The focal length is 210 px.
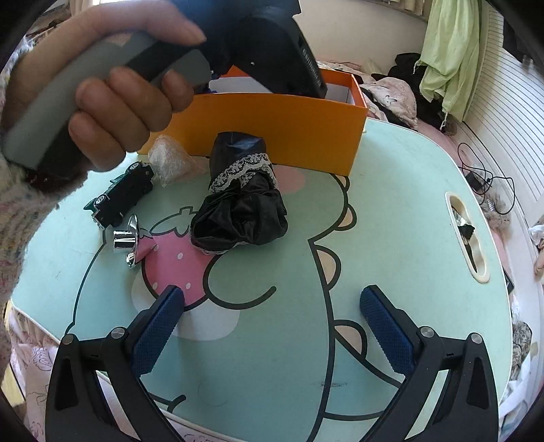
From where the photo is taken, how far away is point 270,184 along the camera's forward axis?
0.110m

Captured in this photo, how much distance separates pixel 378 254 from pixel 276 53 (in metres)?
0.134

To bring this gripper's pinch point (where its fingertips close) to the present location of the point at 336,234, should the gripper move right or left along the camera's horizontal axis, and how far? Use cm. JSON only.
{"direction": "right", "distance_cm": 4.1}

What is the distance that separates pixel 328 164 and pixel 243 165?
3.04 inches

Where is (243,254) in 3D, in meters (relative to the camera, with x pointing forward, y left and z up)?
(0.118, 0.015, -0.015)

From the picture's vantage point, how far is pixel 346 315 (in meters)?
0.096

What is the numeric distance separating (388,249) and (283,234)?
7.1 centimetres

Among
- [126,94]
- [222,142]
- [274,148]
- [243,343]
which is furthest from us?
[274,148]

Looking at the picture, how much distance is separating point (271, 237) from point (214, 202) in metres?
0.036

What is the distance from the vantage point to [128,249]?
0.392ft

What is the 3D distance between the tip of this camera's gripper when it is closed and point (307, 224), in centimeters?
4.5

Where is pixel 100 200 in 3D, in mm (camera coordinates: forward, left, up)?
(115, 125, 20)

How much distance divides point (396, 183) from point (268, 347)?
0.162 meters

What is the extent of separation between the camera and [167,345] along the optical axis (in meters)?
0.086

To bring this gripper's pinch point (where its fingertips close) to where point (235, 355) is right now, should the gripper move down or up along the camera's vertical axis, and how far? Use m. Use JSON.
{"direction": "down", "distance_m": 0.025}

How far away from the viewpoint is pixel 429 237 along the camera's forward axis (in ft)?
0.401

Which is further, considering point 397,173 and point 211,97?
point 397,173

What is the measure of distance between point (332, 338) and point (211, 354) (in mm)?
60

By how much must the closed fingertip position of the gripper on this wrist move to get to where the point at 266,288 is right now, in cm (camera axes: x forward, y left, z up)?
(-2.3, 0.3, 0.5)

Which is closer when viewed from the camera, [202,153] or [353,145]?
[353,145]

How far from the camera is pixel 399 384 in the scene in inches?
2.75

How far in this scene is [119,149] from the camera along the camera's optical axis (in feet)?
0.212

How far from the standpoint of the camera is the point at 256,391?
0.246 ft

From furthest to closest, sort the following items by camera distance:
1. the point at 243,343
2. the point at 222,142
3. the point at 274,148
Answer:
1. the point at 274,148
2. the point at 222,142
3. the point at 243,343

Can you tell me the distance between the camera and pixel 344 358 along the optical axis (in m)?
0.083

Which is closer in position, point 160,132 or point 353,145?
point 353,145

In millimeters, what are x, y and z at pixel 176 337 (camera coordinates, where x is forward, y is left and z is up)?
(90, 48, -57)
